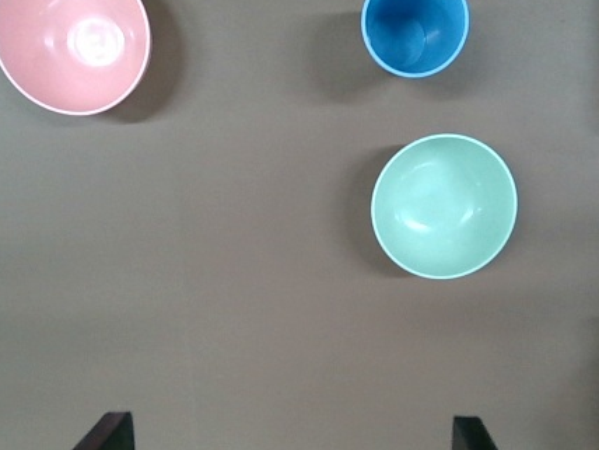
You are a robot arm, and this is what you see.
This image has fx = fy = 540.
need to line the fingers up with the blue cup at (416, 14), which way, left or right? right
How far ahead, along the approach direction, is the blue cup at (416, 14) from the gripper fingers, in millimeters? 358
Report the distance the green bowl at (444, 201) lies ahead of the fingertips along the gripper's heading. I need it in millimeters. 391
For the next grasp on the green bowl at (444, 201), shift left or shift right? right
